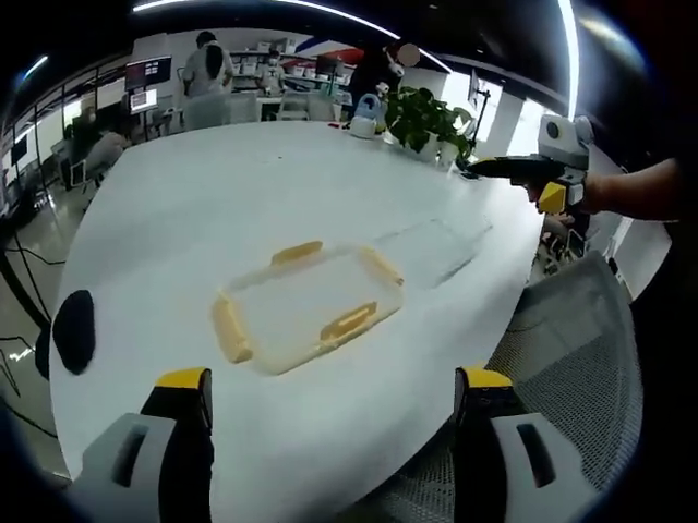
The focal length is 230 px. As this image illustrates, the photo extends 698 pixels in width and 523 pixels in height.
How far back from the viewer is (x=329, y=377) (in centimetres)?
17.9

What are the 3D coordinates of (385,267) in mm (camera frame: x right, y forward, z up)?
(54, 288, -4)

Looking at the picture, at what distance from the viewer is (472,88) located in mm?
1437

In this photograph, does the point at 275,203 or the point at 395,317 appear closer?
the point at 395,317

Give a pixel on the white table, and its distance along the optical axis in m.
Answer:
[207,207], 0.327 m

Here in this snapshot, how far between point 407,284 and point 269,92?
4.769 metres

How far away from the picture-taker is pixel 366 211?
39.7 centimetres

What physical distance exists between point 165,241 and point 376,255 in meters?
0.298

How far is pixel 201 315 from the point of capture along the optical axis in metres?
0.193

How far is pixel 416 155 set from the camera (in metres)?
0.817

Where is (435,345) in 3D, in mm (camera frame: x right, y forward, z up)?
(98, 219, -86)

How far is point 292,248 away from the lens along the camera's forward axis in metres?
0.237

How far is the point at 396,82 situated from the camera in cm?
134.3

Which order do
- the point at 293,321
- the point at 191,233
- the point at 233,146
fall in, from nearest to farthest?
the point at 293,321 → the point at 191,233 → the point at 233,146

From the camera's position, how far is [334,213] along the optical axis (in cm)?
37.2

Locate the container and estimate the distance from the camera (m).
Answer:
(307, 307), 0.228 m

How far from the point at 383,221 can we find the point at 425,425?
1.023 feet

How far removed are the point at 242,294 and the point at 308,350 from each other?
0.090 metres

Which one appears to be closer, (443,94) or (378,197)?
(378,197)
